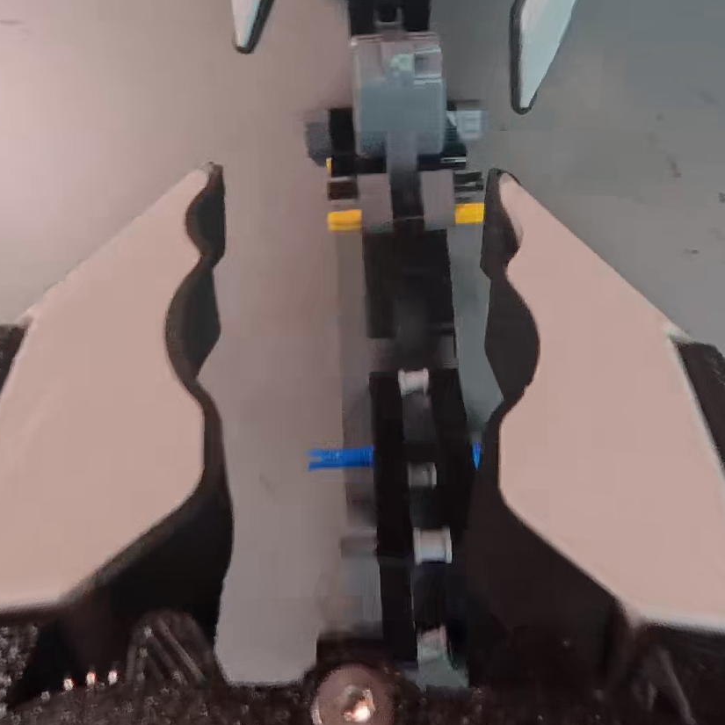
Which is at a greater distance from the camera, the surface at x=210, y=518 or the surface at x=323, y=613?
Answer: The surface at x=323, y=613.
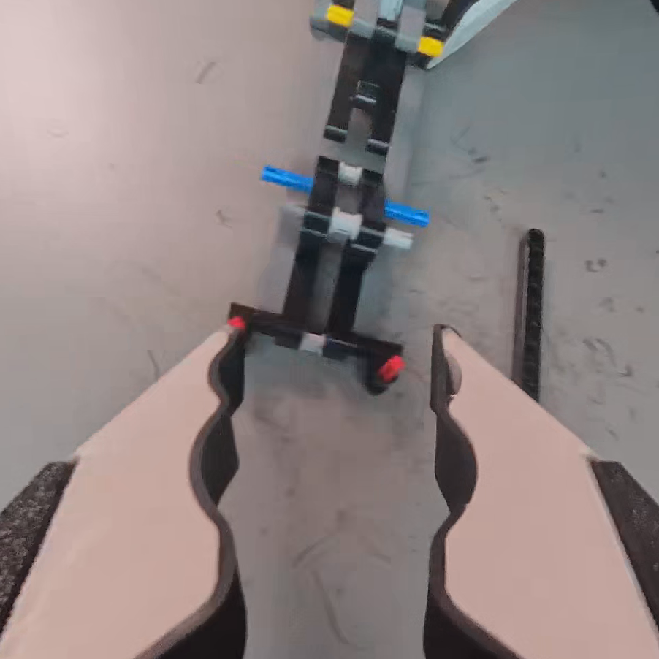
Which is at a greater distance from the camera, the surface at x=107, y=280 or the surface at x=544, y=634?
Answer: The surface at x=107, y=280.
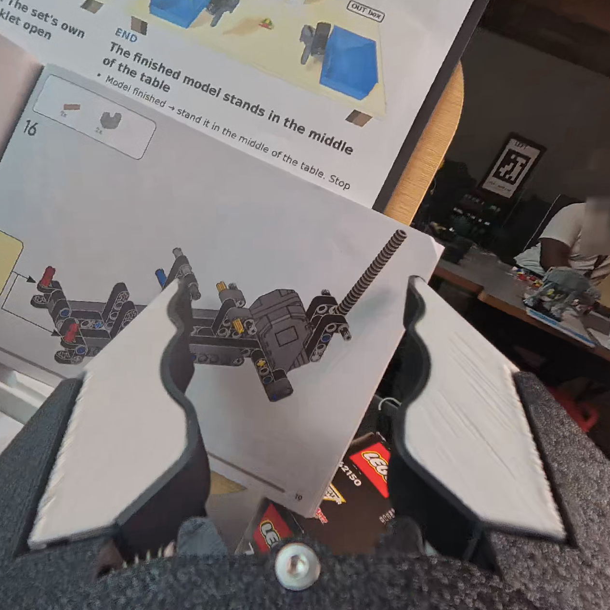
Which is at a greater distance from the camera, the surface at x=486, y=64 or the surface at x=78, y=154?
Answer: The surface at x=486, y=64.
